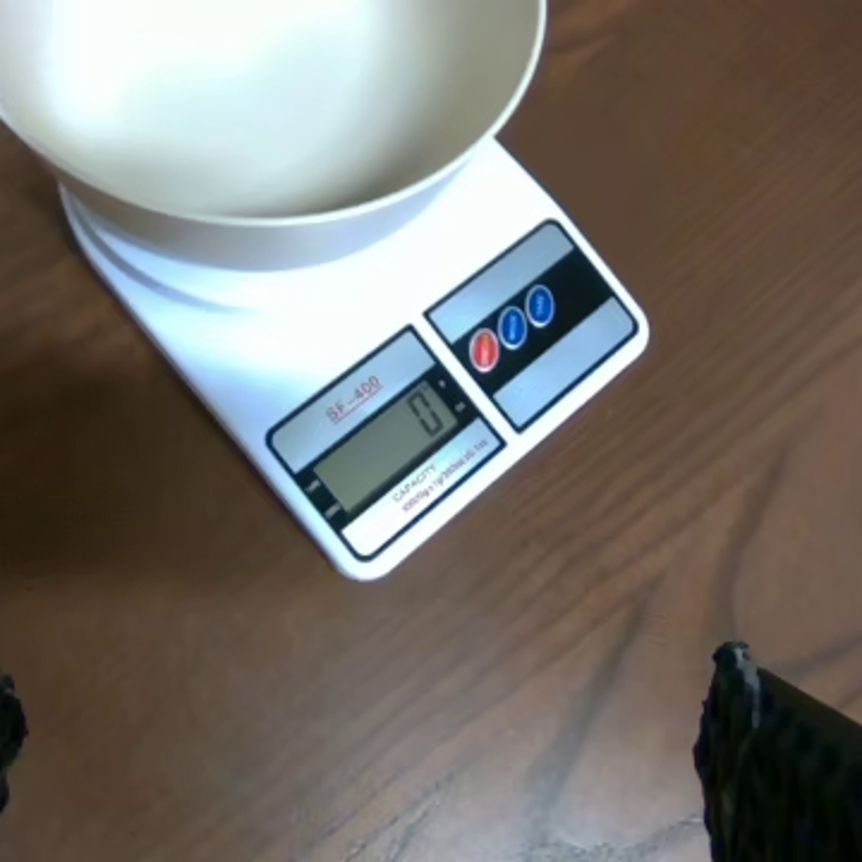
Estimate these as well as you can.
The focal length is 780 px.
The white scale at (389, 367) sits 19.1 cm from the gripper's fingertips.
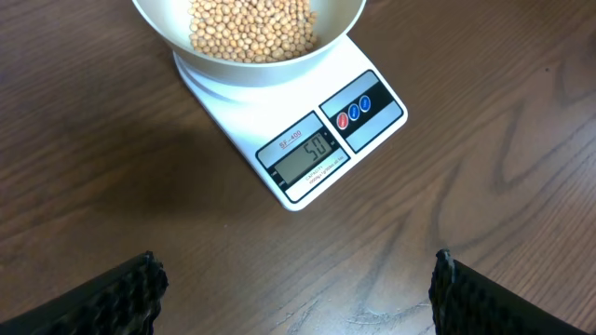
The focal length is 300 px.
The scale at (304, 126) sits 18.8 cm from the gripper's fingertips.
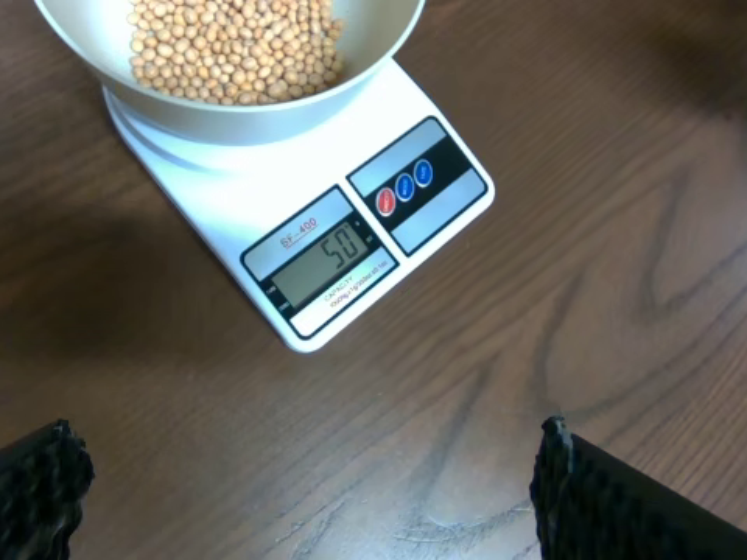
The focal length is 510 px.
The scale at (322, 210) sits 18.8 cm from the gripper's fingertips.
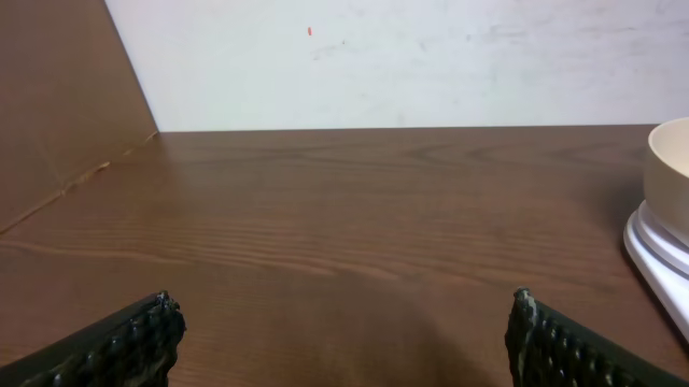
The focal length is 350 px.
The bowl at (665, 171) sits 28.1 cm from the gripper's fingertips.
